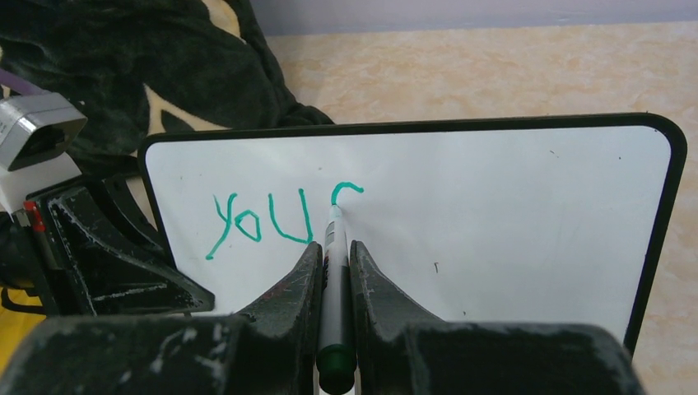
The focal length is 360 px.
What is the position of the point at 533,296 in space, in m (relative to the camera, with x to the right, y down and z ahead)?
(0.105, 0.055, 0.202)

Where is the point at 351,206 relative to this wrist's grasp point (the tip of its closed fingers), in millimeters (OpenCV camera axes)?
(5, -16, 59)

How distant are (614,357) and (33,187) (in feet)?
1.00

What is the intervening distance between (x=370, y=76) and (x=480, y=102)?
157 mm

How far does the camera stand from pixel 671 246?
1.018ft

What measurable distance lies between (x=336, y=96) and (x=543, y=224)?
1.216 ft

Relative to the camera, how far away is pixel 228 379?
36 millimetres

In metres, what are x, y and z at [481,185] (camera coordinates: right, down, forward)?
(0.069, -0.008, 0.185)

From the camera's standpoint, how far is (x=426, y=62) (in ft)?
1.66

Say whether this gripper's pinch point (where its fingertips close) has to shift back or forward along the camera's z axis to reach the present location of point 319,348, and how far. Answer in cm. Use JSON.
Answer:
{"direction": "back", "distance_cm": 6.2}

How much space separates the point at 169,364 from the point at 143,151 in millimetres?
235

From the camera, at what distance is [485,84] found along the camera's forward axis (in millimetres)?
461

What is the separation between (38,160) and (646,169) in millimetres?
353

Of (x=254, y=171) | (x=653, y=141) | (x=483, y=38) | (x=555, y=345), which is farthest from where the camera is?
(x=483, y=38)

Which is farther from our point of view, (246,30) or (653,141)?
(246,30)

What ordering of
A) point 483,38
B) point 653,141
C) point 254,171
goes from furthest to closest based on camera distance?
point 483,38 > point 254,171 > point 653,141

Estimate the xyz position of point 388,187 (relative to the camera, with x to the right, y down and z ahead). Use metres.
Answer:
(0.022, -0.007, 0.198)

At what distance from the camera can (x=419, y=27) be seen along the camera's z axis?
55.1cm

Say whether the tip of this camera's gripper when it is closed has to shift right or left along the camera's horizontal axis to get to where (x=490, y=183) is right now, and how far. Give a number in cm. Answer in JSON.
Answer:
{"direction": "right", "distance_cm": 7.7}

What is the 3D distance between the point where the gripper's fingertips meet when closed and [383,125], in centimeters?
7.4

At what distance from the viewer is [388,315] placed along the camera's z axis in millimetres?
76

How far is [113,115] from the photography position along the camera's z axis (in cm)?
37.2

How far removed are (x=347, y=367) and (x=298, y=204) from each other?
0.465ft

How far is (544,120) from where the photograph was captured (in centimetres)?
16.8

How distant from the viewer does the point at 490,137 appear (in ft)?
0.58

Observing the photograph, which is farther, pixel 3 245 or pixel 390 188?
pixel 3 245

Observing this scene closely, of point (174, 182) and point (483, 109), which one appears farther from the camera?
point (483, 109)
